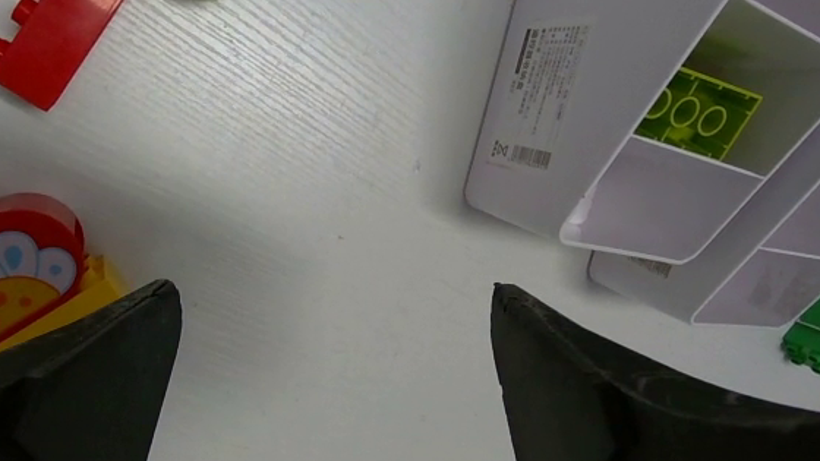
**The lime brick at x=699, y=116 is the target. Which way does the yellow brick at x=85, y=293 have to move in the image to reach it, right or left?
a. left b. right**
b

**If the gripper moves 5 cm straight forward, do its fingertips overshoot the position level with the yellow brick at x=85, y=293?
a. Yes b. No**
a

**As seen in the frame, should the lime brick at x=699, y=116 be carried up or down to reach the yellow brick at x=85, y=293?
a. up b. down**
b

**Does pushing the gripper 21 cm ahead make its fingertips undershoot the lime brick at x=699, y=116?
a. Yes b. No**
b

